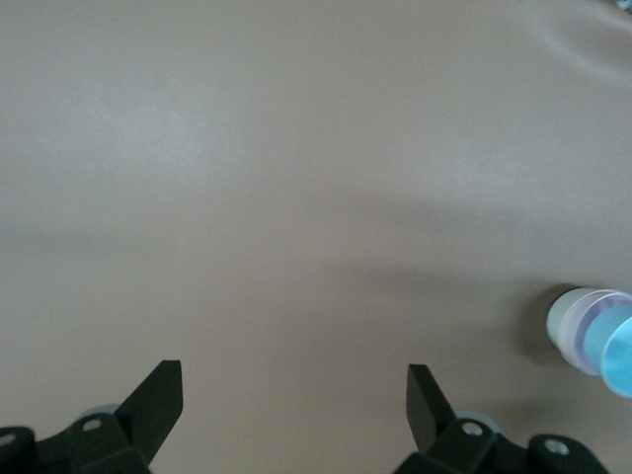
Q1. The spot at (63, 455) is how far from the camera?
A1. 99 millimetres.

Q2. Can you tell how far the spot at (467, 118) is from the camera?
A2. 510 millimetres.

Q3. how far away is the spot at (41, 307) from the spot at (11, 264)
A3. 68 millimetres.

